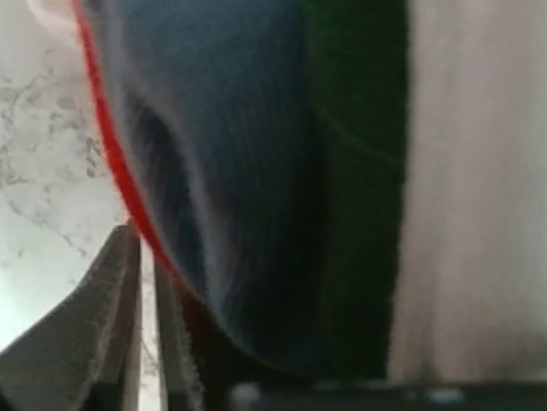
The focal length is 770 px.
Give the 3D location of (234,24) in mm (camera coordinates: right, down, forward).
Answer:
(-4, -18, 75)

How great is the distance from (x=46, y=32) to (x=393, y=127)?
0.094 m

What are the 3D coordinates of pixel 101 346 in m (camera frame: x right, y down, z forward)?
(-0.020, 0.016, 0.089)

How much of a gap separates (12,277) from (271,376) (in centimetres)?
9.5

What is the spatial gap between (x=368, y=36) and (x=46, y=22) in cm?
8.8

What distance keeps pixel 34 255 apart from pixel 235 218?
0.094 m

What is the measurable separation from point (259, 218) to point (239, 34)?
1.9cm

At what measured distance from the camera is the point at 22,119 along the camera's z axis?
14.8cm

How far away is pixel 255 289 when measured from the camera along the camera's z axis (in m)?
0.084

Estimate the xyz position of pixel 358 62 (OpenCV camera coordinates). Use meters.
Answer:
(0.008, -0.013, 0.071)

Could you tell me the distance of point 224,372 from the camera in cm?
8.3

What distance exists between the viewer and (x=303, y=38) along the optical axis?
75 mm

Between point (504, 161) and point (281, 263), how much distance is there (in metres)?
0.028

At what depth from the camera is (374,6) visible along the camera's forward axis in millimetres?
69

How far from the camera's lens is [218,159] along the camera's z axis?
0.256 feet

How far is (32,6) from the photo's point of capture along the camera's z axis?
0.138m

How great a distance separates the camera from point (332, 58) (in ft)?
0.238

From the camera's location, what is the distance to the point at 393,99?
0.071m
